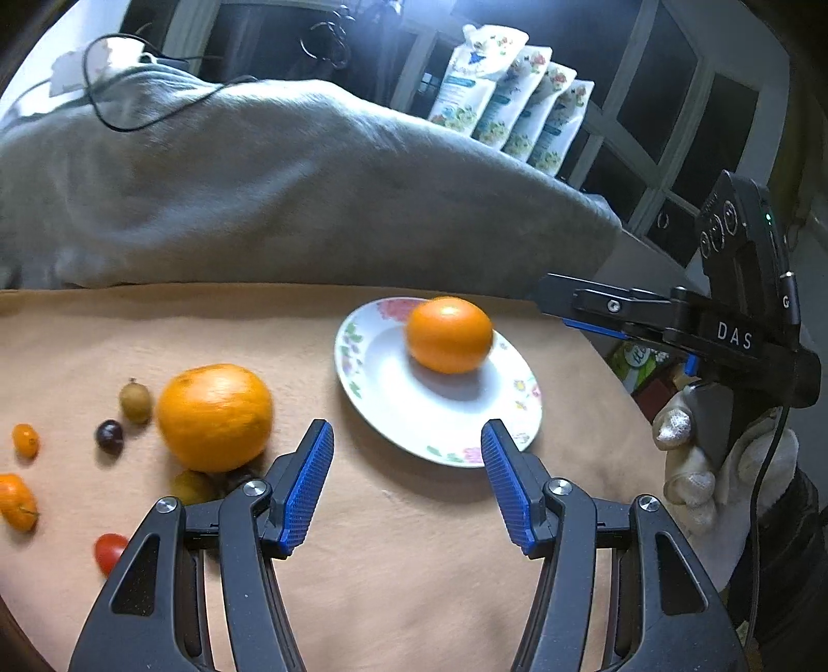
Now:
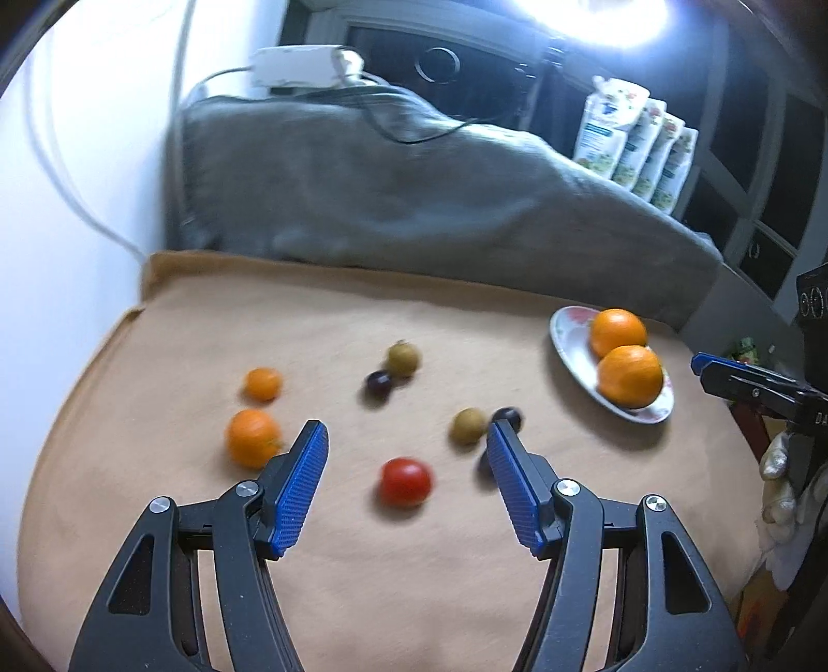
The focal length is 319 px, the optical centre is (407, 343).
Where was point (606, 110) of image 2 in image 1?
[472, 59]
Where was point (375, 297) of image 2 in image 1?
[138, 318]
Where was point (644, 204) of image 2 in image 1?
[500, 156]
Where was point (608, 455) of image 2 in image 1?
[421, 514]
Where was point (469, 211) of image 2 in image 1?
[225, 194]
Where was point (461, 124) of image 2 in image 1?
[218, 88]
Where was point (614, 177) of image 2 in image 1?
[477, 134]
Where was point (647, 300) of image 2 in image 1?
[513, 278]
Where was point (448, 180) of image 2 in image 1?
[197, 160]
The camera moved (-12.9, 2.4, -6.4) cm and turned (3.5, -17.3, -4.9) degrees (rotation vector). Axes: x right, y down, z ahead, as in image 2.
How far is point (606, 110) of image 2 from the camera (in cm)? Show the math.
In image 1: (472, 59)
Lens distortion: too large to triangulate
Depth by eye ~ 37.6 cm
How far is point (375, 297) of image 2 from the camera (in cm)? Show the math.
In image 1: (138, 318)
Lens distortion: too large to triangulate
Depth by eye ~ 33.1 cm
